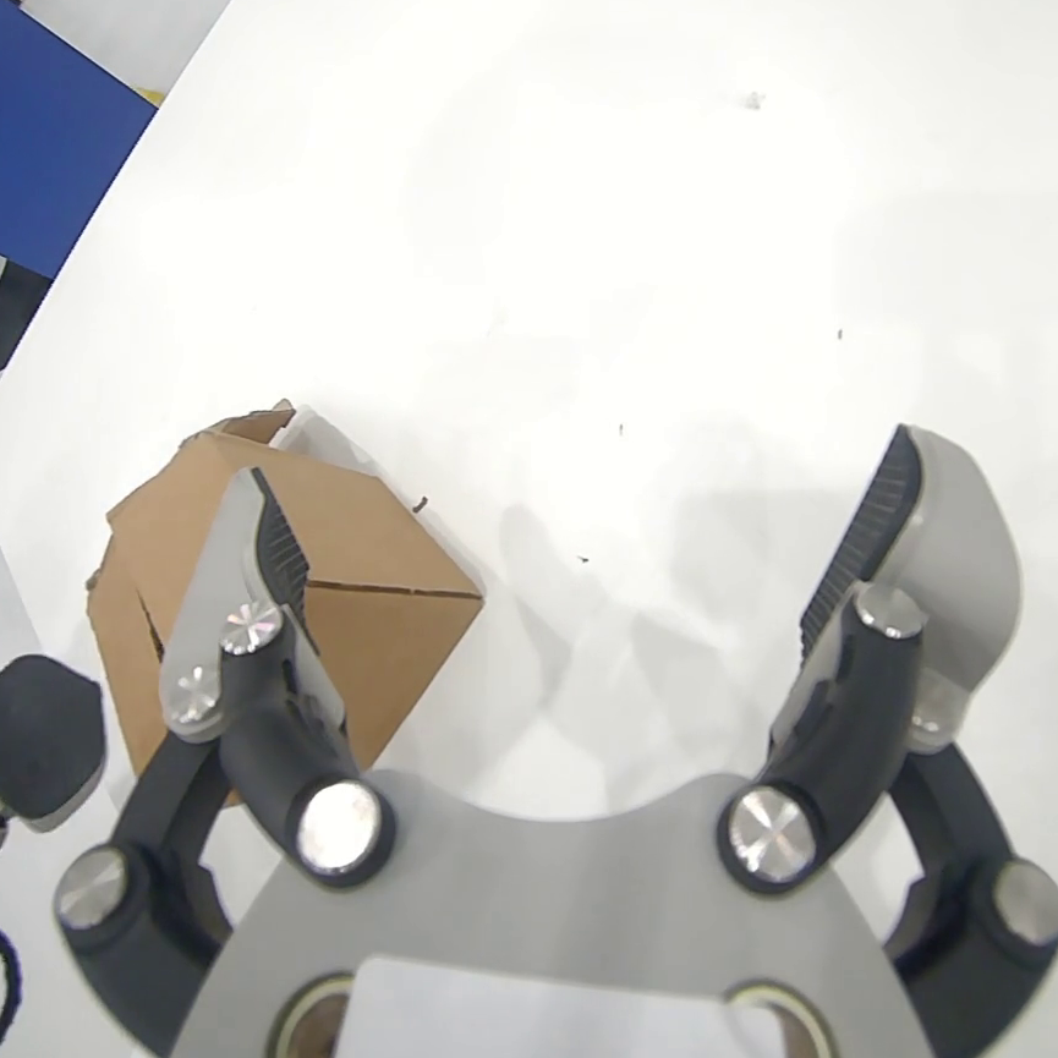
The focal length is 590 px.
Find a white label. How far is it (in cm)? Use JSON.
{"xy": [425, 1032], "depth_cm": 4.3}
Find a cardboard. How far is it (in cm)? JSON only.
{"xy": [392, 602], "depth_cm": 17.3}
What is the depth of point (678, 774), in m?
0.169
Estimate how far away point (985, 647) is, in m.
0.079
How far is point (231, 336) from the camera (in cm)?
33.2
